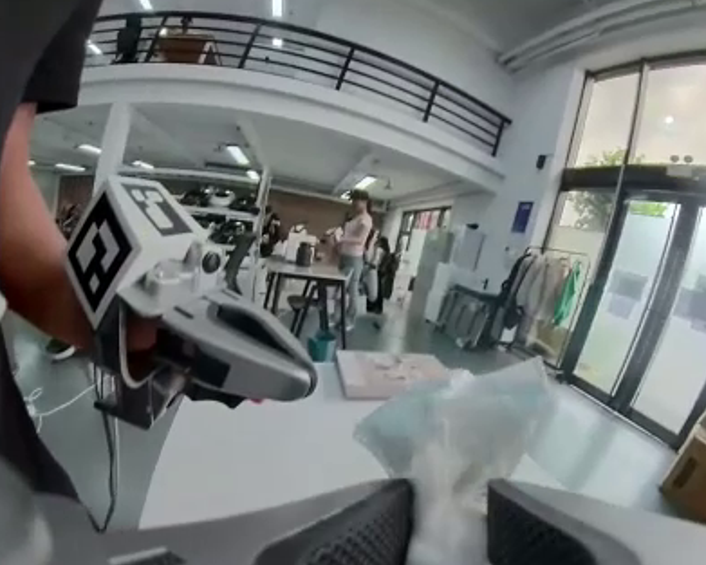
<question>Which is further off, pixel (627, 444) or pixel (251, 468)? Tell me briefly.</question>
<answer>Ranking pixel (627, 444) and pixel (251, 468) by depth, the farther comes out as pixel (627, 444).</answer>
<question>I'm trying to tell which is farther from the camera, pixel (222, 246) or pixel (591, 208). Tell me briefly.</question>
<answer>Given pixel (222, 246) and pixel (591, 208), the farther one from the lens is pixel (222, 246).</answer>
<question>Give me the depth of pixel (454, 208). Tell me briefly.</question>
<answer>Relative to the camera, pixel (454, 208) sits at a depth of 5.16 meters.</answer>
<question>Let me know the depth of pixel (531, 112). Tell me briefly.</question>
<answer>Pixel (531, 112) is at a depth of 3.46 meters.</answer>
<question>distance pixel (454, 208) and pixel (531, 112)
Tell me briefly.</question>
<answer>The Euclidean distance from pixel (454, 208) to pixel (531, 112) measures 2.23 meters.</answer>
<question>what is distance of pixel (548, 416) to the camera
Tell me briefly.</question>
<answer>From where the picture was taken, pixel (548, 416) is about 1.75 meters away.</answer>
